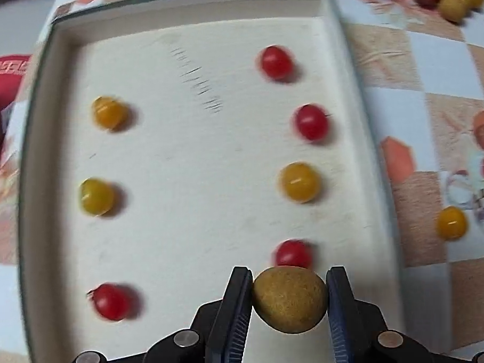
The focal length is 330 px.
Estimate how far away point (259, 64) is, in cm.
19.9
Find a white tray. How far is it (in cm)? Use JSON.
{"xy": [195, 168], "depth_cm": 19.0}
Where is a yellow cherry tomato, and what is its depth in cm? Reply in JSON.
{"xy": [450, 221], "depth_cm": 19.0}
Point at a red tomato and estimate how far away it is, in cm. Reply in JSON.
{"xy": [293, 252], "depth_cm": 17.1}
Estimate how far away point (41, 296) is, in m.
0.147
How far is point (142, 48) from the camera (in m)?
0.207
